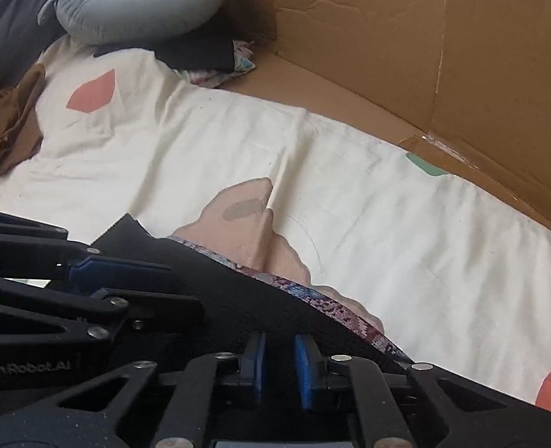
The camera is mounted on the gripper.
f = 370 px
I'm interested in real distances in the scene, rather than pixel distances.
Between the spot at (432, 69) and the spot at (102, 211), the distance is 34.4 centimeters.
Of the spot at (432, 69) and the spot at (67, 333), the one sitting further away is the spot at (432, 69).
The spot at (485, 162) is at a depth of 31.3 centimeters.
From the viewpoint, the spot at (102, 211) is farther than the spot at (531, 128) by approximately 7.4 centimeters.
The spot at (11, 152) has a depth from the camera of 42.1 centimeters.
